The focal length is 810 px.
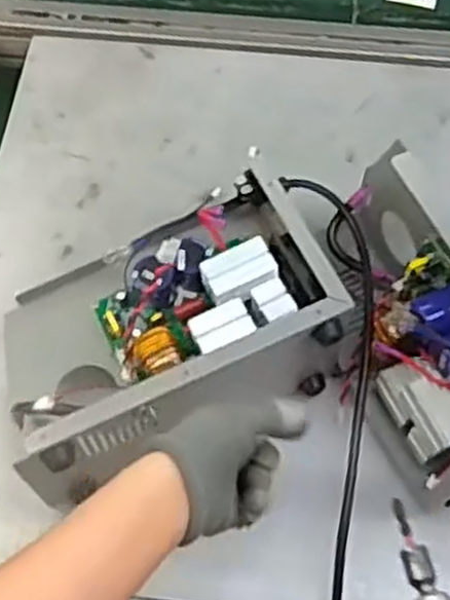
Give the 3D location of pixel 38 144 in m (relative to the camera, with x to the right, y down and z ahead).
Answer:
(-0.205, -0.172, 0.876)

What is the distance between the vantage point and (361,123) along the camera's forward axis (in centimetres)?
87.2

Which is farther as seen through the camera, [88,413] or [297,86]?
[297,86]

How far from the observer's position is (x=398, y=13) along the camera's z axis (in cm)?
94.6

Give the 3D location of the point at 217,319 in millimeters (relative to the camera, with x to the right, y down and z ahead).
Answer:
(-6, 14, 637)

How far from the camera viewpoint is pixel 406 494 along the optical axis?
70.9 cm

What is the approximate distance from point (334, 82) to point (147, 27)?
241 millimetres

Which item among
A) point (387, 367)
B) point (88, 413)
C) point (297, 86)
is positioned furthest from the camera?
point (297, 86)

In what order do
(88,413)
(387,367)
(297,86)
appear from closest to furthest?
1. (88,413)
2. (387,367)
3. (297,86)

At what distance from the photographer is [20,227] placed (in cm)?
82.3

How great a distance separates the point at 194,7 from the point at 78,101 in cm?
19.4

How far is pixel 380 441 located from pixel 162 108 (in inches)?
16.83

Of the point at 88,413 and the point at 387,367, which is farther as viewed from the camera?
the point at 387,367

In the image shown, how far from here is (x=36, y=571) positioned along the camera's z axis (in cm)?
43.3

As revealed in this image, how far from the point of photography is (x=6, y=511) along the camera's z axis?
70.3cm

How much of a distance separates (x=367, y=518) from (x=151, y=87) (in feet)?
1.676

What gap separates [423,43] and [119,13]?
1.188 feet

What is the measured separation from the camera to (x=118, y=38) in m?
0.954

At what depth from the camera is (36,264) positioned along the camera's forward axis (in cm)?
80.2

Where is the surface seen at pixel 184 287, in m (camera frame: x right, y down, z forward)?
(-0.036, -0.012, 0.708)

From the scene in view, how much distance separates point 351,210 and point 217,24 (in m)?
0.341

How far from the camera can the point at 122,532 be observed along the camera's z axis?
0.458 meters
